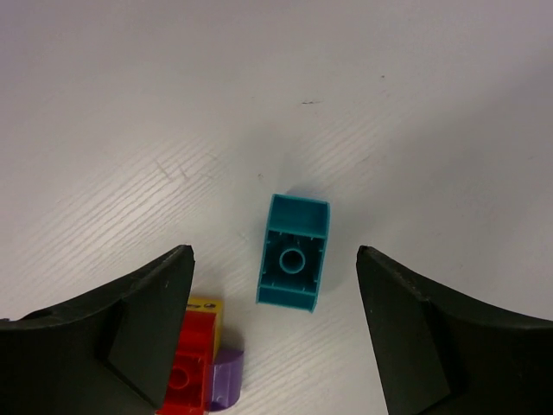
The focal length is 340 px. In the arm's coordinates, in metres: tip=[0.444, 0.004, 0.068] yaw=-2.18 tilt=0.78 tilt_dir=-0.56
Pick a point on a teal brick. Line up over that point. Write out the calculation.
Teal brick: at (294, 262)
Going straight down, the gripper lands at: (276, 241)
Gap right in the image ≈ 0.009 m
Gap up in the image ≈ -0.010 m
Image right, in the arm's axes = (cos(yaw), sin(yaw)) = (cos(-2.18), sin(-2.18)) = (-0.572, -0.820)
Image up, in the arm's axes = (-sin(yaw), cos(yaw)) = (0.820, -0.572)
Move = gap right * image right + gap up * image up = 0.009 * (-0.572, -0.820) + (-0.010) * (0.820, -0.572) = (-0.013, -0.002) m
Goal = tip + move = (0.444, 0.004) + (-0.013, -0.002) = (0.431, 0.002) m
Distance to move = sqrt((-0.013)^2 + (-0.002)^2) = 0.013 m
Lined up before moving (within 0.02 m)? 0.013 < 0.02, so yes
